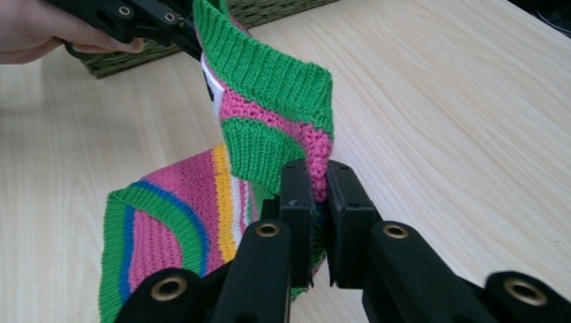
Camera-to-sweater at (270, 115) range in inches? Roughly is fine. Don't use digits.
Six inches.
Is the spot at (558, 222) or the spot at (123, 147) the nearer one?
The spot at (558, 222).
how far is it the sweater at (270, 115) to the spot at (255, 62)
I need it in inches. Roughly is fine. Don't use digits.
One inch.
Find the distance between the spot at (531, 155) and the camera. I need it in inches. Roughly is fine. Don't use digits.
Ten inches.
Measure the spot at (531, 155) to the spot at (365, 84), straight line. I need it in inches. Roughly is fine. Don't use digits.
Six inches.
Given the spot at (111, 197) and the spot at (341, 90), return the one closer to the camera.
The spot at (111, 197).
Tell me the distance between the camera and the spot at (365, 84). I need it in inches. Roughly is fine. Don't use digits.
Twelve inches.
